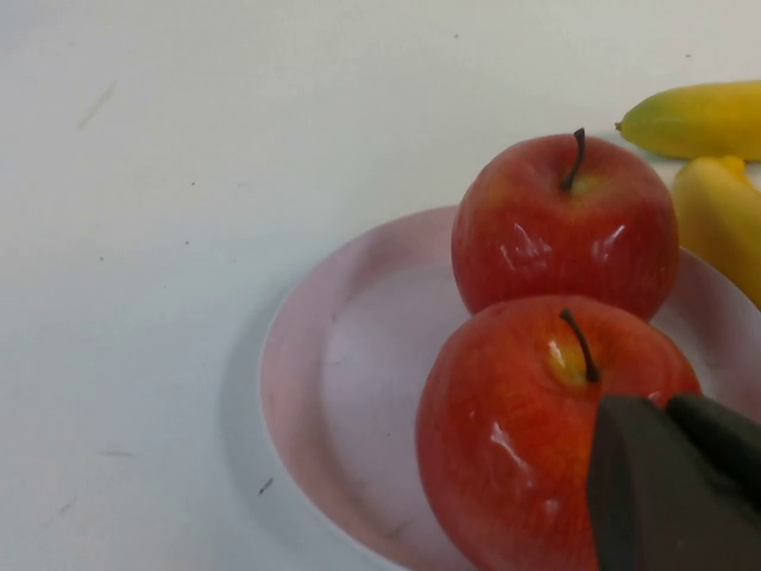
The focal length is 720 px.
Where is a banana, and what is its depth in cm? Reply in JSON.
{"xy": [704, 119], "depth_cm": 36.0}
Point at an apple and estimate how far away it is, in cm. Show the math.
Location: (566, 214)
Edges: (455, 217), (676, 226)
Size in the image = sqrt((676 - 455)^2 + (226 - 217)^2) = 221 px
Real size ≈ 7.4 cm
Depth = focal length * real size / size in the image = 720 * 7.4 / 221 = 24.1 cm
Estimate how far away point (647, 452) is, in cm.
8.9
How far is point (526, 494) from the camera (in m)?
0.17
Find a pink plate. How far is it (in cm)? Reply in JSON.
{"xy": [358, 333], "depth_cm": 29.8}
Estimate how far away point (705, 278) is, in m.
0.29
